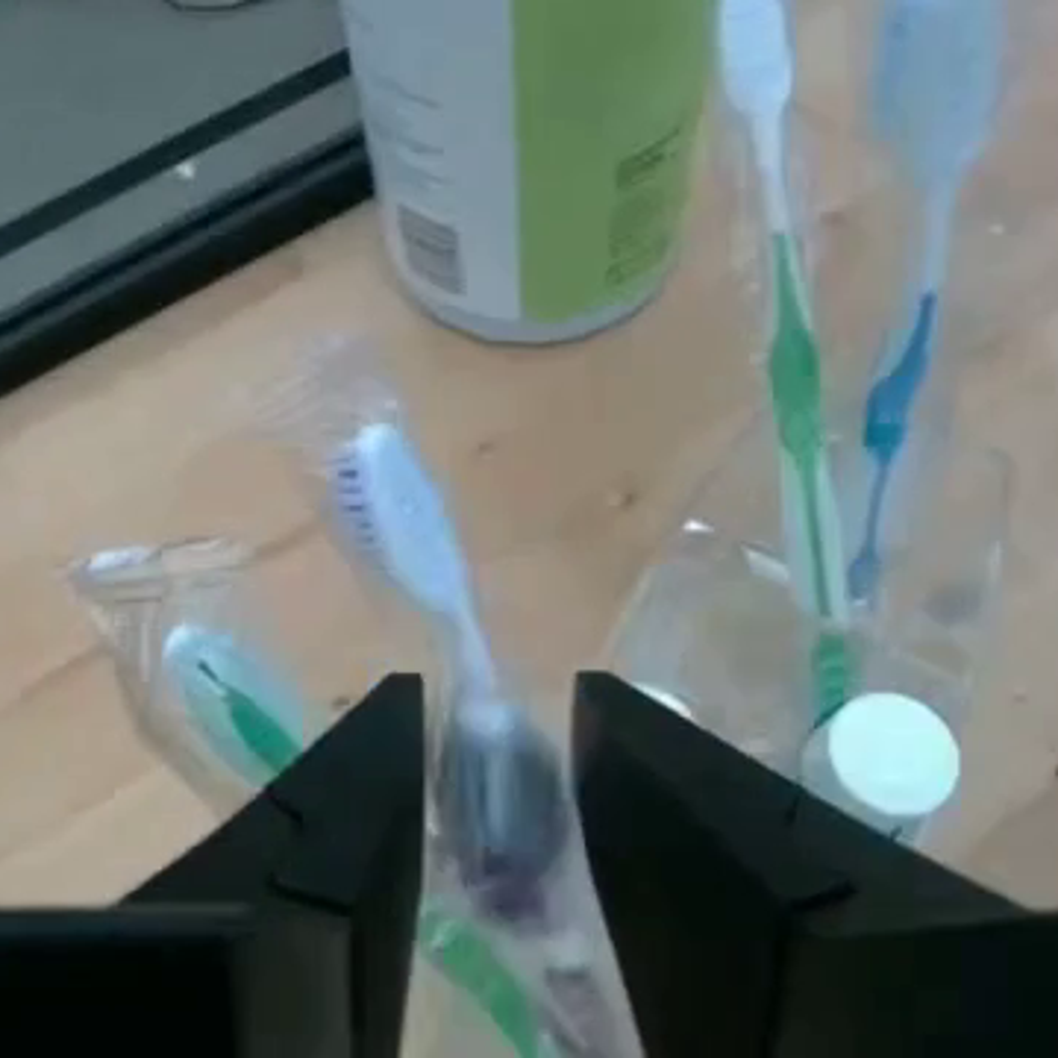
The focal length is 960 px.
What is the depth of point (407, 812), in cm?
8.0
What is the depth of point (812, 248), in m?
0.339
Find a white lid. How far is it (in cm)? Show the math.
Location: (889, 736)
Edge pixels: (830, 755), (959, 755)
Apparent size = 959 - 830 = 129 px
Physical size ~ 1.9 cm
Distance = focal length * physical size / apparent size = 960 * 1.9 / 129 = 14.1 cm
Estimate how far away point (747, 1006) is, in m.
0.064
